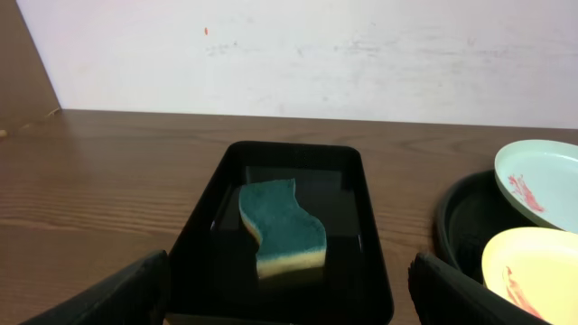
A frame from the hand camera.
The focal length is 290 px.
Between pixel <564, 253> and pixel <108, 63>, the one lying at greater depth is pixel <108, 63>.
The estimated depth of pixel <30, 108> from the camera is 585 mm.
In this image, the depth of pixel <297, 70> is roughly 563 mm.
Measured in 3D, the distance from pixel <108, 63> to pixel <30, 108> is 184 mm.
Taking depth into account, pixel <297, 70> and pixel <18, 90> are 541 mm apart.
